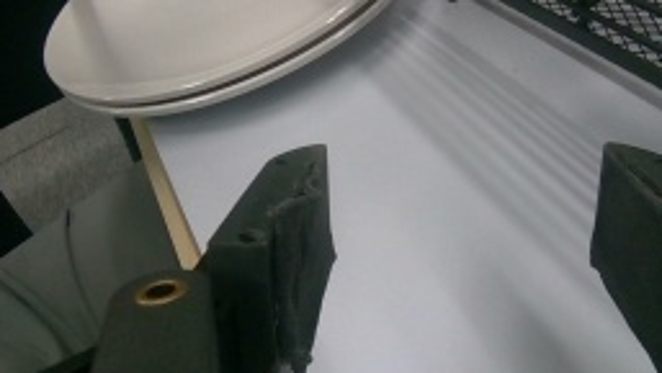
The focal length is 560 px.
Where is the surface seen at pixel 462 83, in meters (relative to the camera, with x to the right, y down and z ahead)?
(0.050, -0.039, 0.204)

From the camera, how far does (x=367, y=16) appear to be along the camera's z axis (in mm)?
223

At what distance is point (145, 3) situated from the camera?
32.3 centimetres

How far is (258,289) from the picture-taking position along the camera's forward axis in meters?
0.073

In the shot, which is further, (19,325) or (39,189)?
(39,189)

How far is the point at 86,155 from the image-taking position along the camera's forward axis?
1.447 m

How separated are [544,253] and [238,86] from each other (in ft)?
0.435

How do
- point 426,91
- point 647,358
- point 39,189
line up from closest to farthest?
point 647,358 < point 426,91 < point 39,189

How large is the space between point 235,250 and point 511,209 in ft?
0.365

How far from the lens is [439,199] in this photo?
175mm

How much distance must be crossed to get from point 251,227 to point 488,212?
0.350ft

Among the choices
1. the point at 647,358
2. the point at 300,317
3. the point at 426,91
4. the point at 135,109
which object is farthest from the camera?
the point at 135,109

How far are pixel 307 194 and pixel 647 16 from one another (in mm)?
164

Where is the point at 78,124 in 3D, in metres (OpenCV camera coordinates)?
(-0.645, -0.165, 1.552)

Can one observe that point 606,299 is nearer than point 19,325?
Yes

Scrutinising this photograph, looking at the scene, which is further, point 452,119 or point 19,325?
point 19,325

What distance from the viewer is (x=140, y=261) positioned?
0.306m

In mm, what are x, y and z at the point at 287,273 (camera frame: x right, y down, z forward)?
(-5, 12, 78)

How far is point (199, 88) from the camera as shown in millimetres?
224

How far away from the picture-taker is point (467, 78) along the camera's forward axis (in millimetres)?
204

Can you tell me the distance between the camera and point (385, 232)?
0.575 feet

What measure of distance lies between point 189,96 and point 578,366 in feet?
0.556

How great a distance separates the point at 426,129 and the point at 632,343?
0.097m
